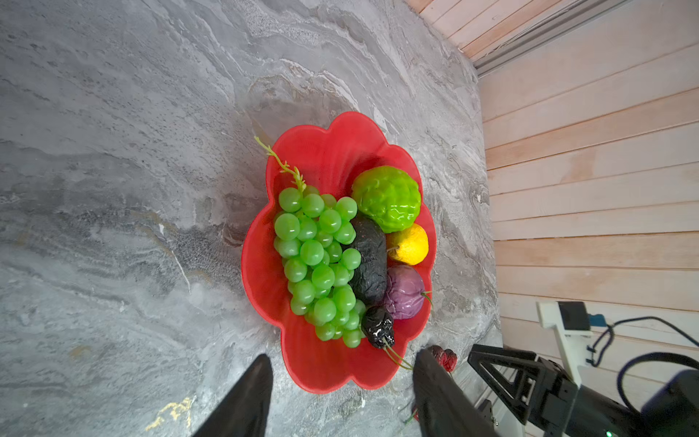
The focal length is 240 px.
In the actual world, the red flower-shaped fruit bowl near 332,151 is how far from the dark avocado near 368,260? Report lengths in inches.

4.3

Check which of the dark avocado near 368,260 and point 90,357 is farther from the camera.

dark avocado near 368,260

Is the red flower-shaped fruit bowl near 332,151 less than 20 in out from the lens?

Yes

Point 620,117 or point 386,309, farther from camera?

point 620,117

